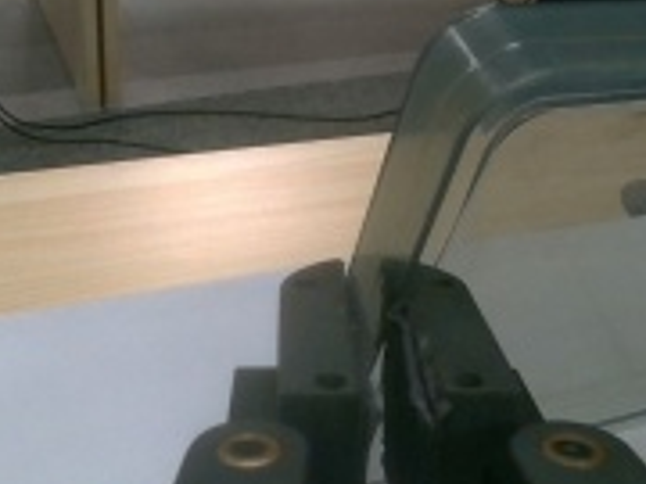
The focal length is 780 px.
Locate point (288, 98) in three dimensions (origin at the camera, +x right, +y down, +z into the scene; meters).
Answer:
(-0.072, -0.295, 1.628)

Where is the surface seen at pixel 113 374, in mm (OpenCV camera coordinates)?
(-66, 42, 240)

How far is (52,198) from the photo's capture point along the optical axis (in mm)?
330

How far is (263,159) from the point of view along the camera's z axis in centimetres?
37.3

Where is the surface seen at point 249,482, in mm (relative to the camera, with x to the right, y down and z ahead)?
(-6, 21, 67)

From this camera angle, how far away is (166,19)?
1.770m

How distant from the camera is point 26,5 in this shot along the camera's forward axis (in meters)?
1.764

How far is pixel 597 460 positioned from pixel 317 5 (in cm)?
196.1

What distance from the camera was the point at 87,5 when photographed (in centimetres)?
133.3

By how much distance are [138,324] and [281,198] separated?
0.115 metres

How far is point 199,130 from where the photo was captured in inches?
59.57

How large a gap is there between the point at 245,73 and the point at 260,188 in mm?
1366

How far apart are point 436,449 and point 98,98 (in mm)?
1493

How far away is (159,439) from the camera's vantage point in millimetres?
226

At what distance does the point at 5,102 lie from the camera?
4.911ft

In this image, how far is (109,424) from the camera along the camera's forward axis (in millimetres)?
227
